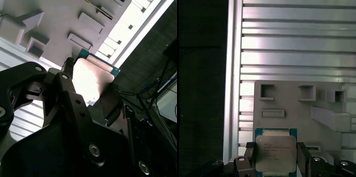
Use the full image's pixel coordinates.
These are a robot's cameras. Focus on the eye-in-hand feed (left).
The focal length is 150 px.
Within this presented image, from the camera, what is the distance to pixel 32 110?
17.59 inches

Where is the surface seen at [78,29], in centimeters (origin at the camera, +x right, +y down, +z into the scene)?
(-2.2, -12.8, 31.6)

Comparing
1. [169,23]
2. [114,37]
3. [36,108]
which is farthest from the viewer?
[169,23]

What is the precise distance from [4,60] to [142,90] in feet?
3.809

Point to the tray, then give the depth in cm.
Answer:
(58, 22), 30.8 cm

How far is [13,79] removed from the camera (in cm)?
8.1

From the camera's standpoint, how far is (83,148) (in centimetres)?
6.1

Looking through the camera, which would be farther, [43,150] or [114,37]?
[114,37]

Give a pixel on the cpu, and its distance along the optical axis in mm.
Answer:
(93, 75), 143 mm

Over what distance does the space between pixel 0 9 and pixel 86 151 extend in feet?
1.160

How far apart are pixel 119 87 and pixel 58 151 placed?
4.487ft

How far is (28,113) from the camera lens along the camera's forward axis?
0.453 metres

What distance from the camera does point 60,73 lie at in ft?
0.354

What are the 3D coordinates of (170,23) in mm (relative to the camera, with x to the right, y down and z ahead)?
(599, -476, 1099)

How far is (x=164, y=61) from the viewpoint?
49.74 inches

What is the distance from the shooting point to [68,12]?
11.74 inches

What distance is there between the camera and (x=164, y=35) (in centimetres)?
114.6

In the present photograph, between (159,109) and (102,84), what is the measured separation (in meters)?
1.408

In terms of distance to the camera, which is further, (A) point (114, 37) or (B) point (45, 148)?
(A) point (114, 37)
